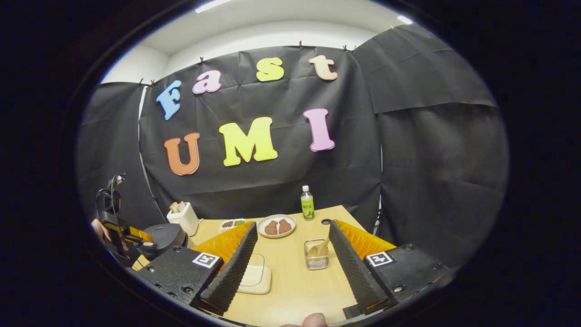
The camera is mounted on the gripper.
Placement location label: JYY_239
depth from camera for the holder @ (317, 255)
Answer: The holder @ (317, 255) sits 37.2 cm from the camera.
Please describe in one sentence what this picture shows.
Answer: A fisheye view shows a black and orange gripper over a wooden table holding a plate of food, a green-labelled bottle and a clear glass, with large colourful letters hanging on a black curtain behind it.
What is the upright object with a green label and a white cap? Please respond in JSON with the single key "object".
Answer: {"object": "bottle"}
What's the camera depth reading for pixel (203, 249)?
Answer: The photo places pixel (203, 249) at a depth of 7.6 cm.
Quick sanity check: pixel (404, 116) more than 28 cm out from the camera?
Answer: Yep
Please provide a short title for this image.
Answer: Gripper Above Table with Colourful Letters
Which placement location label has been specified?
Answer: The specified placement location label is JYY_239.
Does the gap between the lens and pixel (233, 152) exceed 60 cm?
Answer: Yep
